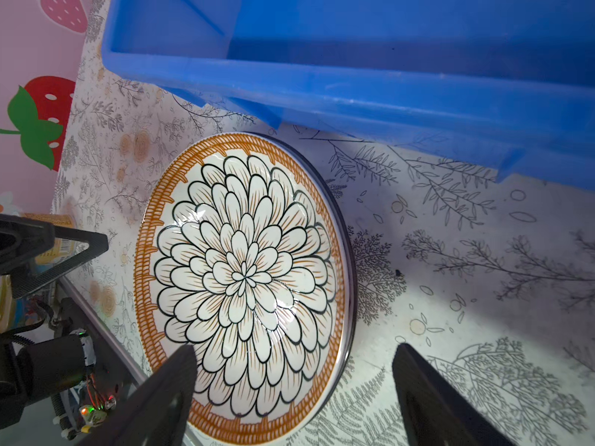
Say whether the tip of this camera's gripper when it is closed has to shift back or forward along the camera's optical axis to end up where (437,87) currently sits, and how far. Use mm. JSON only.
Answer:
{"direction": "back", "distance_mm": 23}

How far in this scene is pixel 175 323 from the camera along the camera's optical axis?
23.4cm

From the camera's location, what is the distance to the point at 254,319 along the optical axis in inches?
8.13

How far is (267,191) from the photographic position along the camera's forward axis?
20.3 centimetres

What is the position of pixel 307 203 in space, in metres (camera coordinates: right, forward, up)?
(0.007, 0.173, 0.013)

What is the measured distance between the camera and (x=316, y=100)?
0.09m

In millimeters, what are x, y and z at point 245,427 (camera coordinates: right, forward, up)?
(-35, 172, -129)

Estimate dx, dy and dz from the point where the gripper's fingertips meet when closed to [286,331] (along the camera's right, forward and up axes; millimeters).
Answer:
(-6, 94, -28)

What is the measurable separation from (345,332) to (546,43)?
0.18 metres

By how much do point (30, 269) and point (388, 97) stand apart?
1.022 feet

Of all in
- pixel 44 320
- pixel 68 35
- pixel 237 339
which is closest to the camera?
pixel 237 339

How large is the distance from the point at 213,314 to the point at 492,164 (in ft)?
0.76

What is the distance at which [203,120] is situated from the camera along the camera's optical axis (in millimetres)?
268

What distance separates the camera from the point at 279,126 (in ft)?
0.69

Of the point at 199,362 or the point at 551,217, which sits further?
the point at 199,362

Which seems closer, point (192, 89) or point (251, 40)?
point (192, 89)

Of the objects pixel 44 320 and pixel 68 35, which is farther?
pixel 68 35

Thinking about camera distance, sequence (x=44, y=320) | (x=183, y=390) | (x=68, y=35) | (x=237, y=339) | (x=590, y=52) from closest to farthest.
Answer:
(x=183, y=390) < (x=590, y=52) < (x=237, y=339) < (x=44, y=320) < (x=68, y=35)

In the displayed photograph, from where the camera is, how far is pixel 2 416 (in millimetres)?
258

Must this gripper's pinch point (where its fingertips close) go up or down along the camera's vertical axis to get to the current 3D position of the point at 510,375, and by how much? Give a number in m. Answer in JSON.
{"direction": "down", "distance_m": 0.029}

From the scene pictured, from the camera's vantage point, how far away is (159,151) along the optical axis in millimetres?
302

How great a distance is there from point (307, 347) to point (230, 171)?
0.463 feet

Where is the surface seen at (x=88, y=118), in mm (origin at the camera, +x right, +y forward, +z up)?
(-340, 400, 160)

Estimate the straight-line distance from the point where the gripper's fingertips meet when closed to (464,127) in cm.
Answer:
9.3

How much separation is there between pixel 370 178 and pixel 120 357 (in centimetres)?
36.7

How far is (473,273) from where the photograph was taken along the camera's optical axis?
14.8cm

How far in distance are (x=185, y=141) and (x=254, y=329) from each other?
0.20 m
